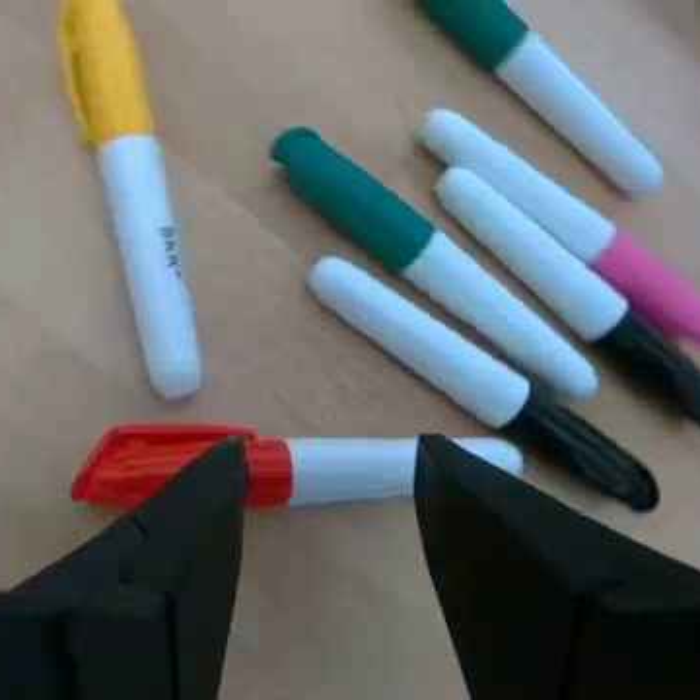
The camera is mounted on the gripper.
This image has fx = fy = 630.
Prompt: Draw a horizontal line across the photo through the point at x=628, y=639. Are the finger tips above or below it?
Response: above

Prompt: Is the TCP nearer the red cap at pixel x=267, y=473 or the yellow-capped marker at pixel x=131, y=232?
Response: the red cap

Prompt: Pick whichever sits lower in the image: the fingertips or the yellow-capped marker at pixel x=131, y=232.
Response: the fingertips

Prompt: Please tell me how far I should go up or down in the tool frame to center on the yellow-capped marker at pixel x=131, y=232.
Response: 33 mm up

